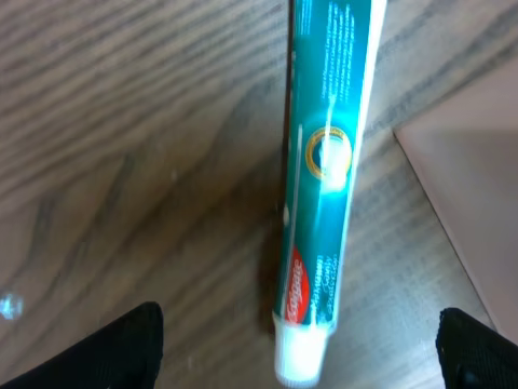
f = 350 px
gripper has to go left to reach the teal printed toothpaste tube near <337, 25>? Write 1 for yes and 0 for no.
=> 0
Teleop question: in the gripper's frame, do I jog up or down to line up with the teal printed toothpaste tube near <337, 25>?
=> You'd move up.
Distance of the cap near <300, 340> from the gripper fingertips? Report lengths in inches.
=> Close to 1.1 inches.
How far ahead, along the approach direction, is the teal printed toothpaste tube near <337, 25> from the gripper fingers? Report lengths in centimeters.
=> Roughly 4.2 centimeters.
